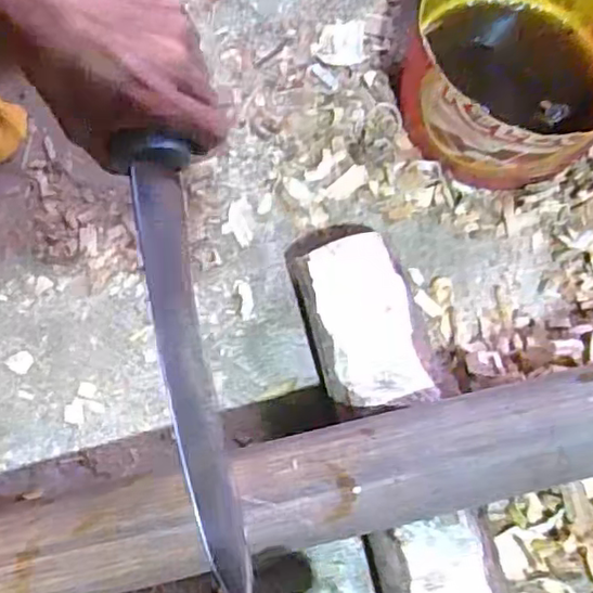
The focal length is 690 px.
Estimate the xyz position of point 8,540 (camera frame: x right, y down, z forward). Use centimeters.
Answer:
(-15.5, 13.1, 37.3)

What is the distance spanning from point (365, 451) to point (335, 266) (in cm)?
11.7

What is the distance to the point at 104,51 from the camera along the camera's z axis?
30.9 cm

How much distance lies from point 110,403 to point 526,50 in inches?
15.44

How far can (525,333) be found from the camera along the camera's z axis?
477 mm

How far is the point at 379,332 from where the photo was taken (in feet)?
1.39

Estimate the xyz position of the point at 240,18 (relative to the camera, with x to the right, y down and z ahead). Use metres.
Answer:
(-0.044, -0.217, 0.523)

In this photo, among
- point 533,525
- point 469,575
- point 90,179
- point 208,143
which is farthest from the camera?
point 90,179

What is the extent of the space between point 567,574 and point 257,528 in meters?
0.21

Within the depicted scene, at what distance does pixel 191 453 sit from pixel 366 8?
0.37 meters

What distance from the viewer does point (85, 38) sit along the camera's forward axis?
0.31 meters

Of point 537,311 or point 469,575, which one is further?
point 537,311

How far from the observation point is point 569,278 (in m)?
0.48

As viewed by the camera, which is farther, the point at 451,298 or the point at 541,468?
the point at 451,298

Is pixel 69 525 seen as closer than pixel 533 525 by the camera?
Yes

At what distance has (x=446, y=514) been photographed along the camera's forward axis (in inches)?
15.34

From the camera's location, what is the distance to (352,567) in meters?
0.45

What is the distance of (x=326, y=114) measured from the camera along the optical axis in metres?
0.50

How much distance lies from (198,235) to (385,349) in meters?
0.16

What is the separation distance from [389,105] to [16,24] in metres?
0.28

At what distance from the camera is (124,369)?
0.47 metres

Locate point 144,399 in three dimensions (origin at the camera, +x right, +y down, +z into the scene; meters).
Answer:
(-0.102, 0.069, 0.462)

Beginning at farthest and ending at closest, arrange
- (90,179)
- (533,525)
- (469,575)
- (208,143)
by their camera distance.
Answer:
(90,179), (533,525), (469,575), (208,143)
